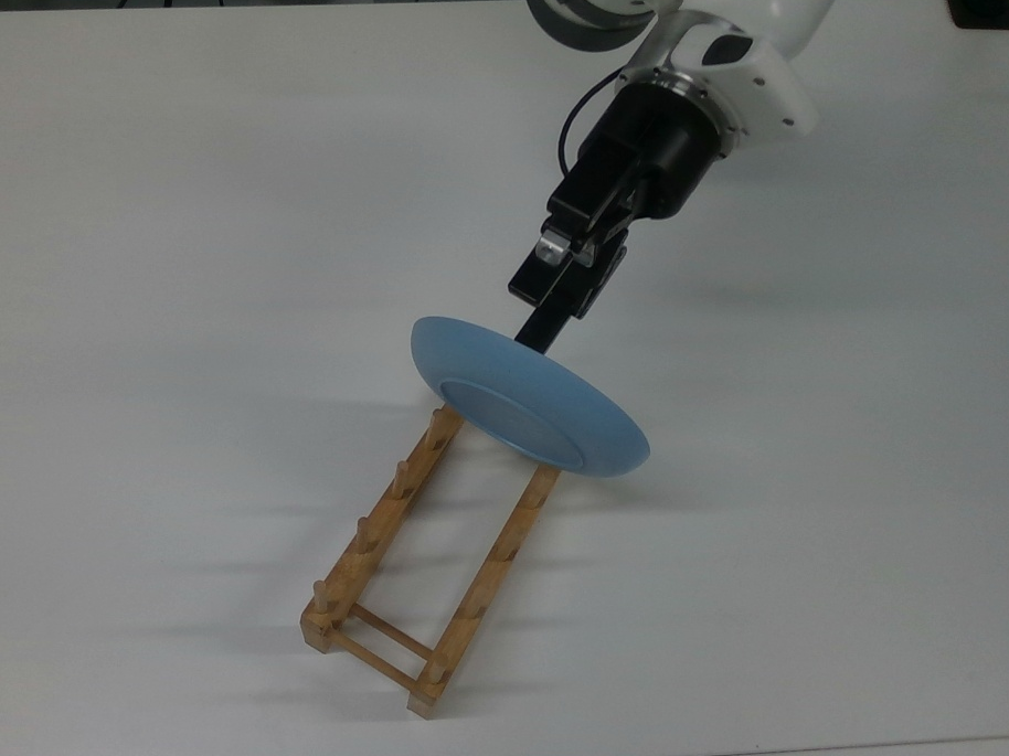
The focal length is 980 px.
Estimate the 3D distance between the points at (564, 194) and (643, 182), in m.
0.080
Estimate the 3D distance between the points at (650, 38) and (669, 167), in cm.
9.4
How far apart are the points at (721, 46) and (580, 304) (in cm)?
17.6
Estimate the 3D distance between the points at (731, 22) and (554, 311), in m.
0.206
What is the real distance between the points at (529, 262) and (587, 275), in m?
0.098
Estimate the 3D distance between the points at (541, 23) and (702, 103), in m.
0.177
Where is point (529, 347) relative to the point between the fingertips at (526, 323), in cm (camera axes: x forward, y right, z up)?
4.1, 0.8, -1.3
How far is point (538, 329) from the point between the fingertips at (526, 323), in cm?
4.6
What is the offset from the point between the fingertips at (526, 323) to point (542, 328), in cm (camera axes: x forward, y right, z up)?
4.3, 1.7, -0.1
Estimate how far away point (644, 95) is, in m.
0.602
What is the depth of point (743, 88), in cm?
57.1
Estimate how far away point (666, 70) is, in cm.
60.1
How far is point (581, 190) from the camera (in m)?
0.599
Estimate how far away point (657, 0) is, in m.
0.644
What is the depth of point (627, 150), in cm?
55.4
